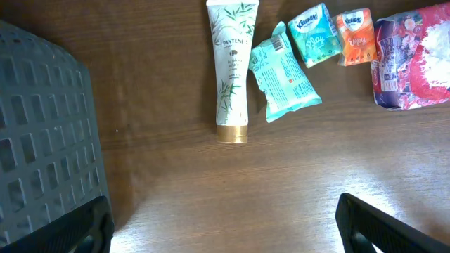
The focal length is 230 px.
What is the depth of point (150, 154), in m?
0.384
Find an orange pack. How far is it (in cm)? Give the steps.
Pixel: (354, 21)
Edges: (339, 38), (373, 35)
Size in pixels = √((373 - 339)² + (38 - 35)²) = 34 px
Real size ≈ 4.9 cm
Distance from the camera = focal length · real size / size in pixels = 230 · 4.9 / 34 = 33.1 cm
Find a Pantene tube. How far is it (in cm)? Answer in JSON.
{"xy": [232, 13], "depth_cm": 32.8}
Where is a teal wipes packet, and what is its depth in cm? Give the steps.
Pixel: (285, 85)
Edges: (267, 40), (294, 111)
Size in pixels = √((294 - 267)² + (111 - 40)²) = 76 px
Real size ≈ 11.0 cm
Distance from the camera = focal length · real size / size in pixels = 230 · 11.0 / 76 = 33.3 cm
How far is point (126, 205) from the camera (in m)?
0.397
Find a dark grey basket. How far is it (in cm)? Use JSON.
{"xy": [52, 169], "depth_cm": 24.2}
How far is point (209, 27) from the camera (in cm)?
35.3
